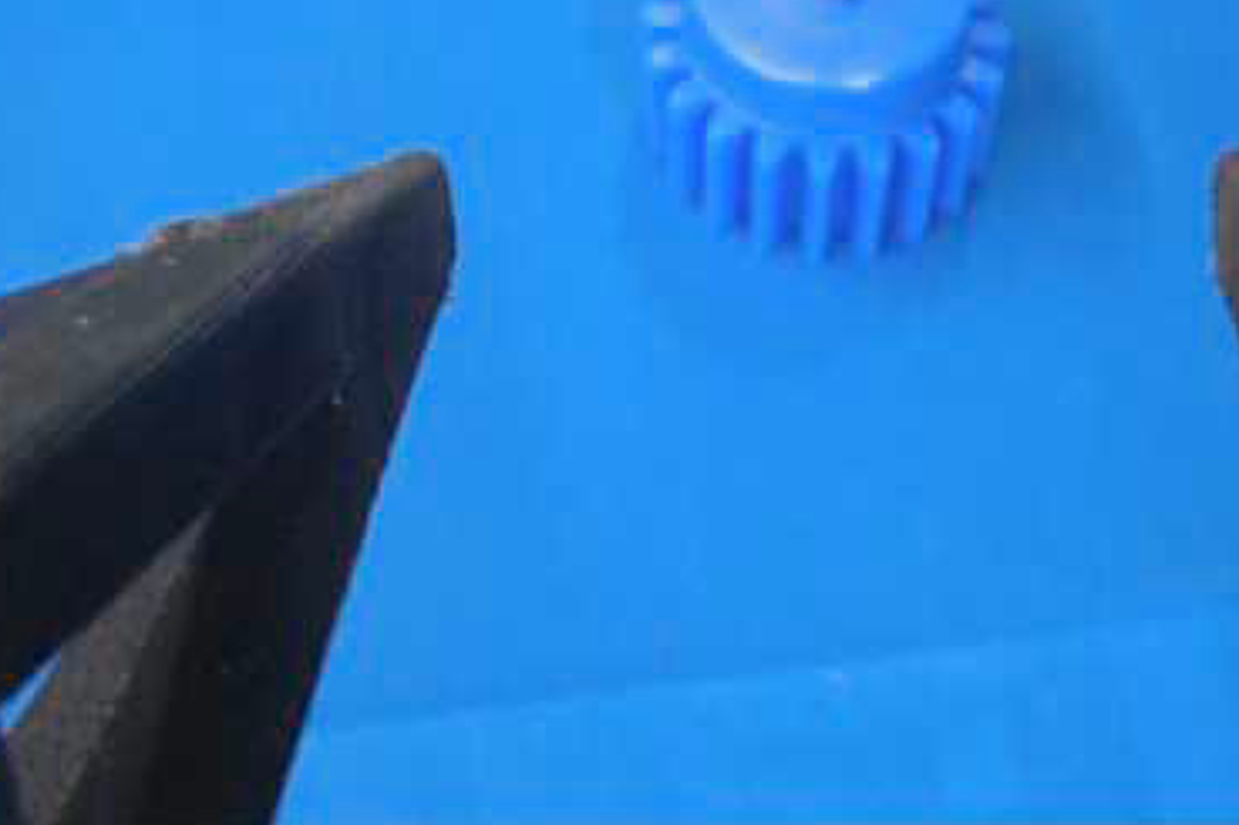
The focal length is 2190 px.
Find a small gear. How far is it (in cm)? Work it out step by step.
Location: (826, 45)
Edges: (648, 63), (1008, 63)
Size in the image = 1008 − 648 = 360 px
Physical size ≈ 6.3 cm
Distance from the camera = focal length × physical size ÷ size in the image = 2190 × 6.3 ÷ 360 = 38.3 cm
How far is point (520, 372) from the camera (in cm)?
37.0
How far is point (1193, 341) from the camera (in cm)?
38.3
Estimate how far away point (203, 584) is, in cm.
12.4
